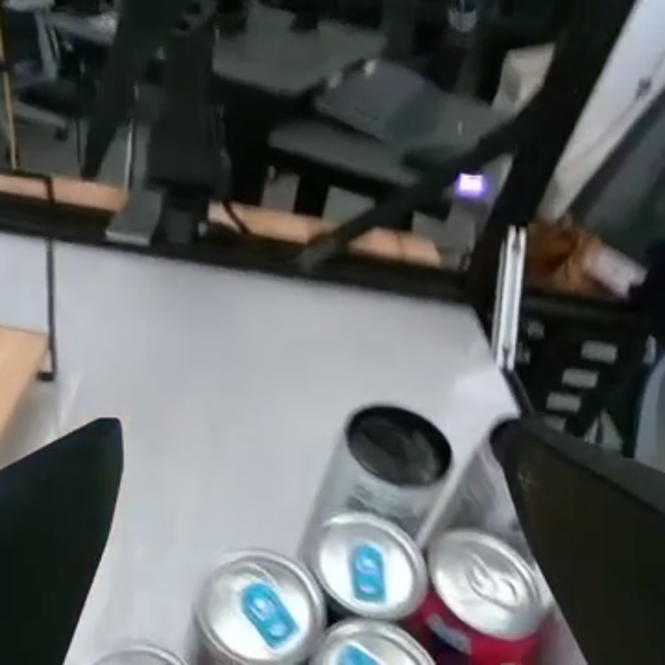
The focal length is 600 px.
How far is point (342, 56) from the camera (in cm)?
115.9
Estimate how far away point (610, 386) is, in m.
0.77
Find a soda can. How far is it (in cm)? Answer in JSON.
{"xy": [362, 636], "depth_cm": 23.1}
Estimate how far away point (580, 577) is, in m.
0.09
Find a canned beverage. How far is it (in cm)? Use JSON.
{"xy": [259, 621], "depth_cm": 23.5}
